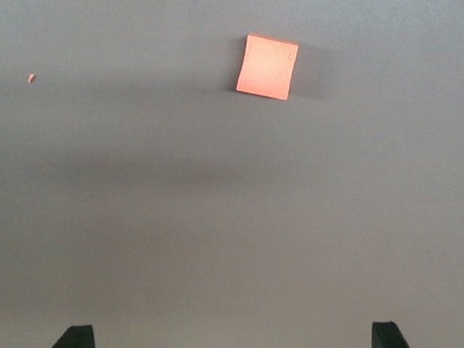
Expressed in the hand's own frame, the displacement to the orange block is 19 mm to the right, 121 mm up and 387 mm forward.
